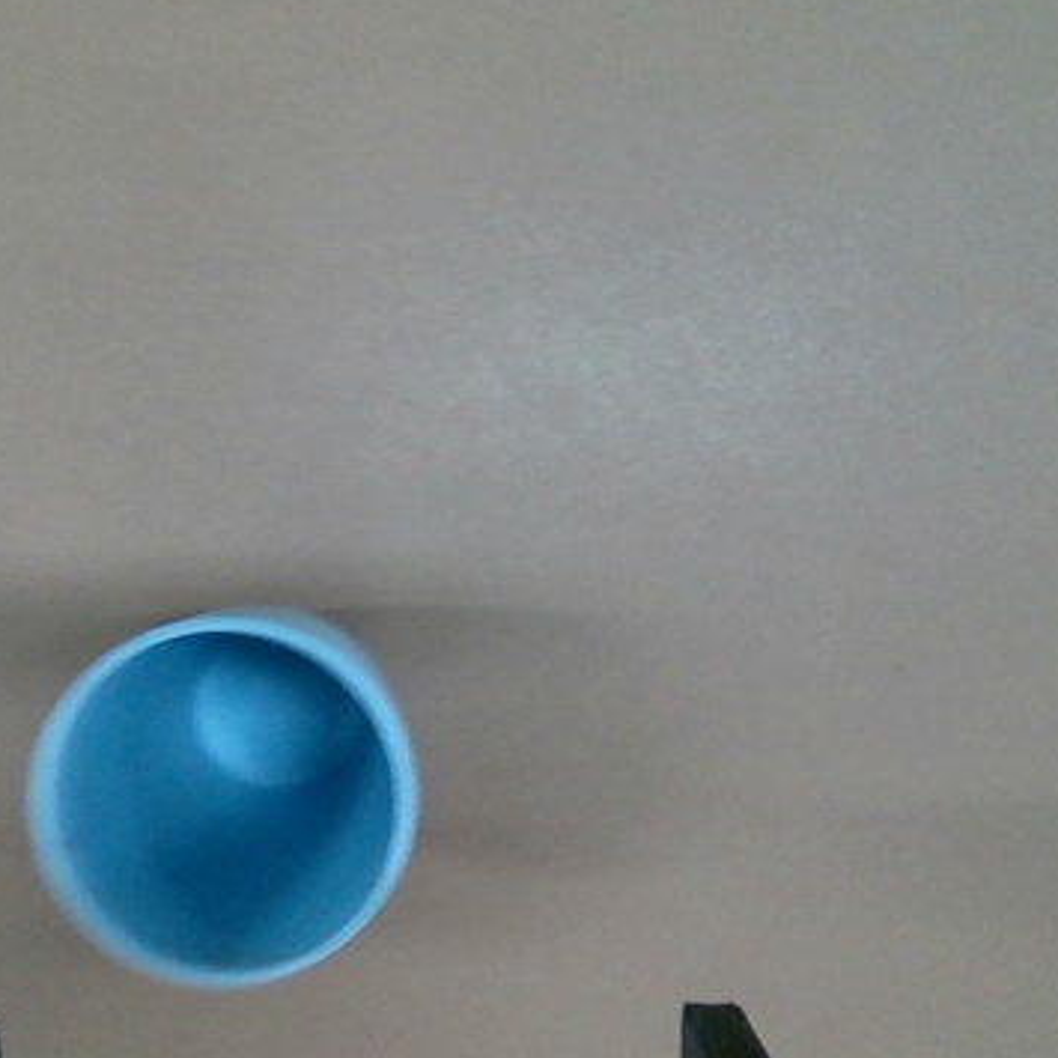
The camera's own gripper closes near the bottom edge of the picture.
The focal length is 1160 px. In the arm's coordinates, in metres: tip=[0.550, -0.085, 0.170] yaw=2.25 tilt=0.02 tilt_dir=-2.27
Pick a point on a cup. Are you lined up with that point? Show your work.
Cup: pixel (222, 776)
Spot straight below the gripper: (366, 848)
Offset right in the image ≈ -0.045 m
Offset up in the image ≈ -0.003 m
Image right, in the arm's axes = (cos(yaw), sin(yaw)) = (cos(2.25), sin(2.25)) = (-0.628, 0.778)
Image up, in the arm's axes = (-sin(yaw), cos(yaw)) = (-0.778, -0.628)
Move = offset right × image right + offset up × image up = -0.045 × (-0.628, 0.778) + (-0.003) × (-0.778, -0.628) = (0.031, -0.033) m
New position = tip + move = (0.550, -0.085) + (0.031, -0.033) = (0.581, -0.118) m
Distance to move = √(0.031² + (-0.033)²) = 0.045 m
Lined up (within 0.02 m)? 0.045 ≥ 0.02, so no
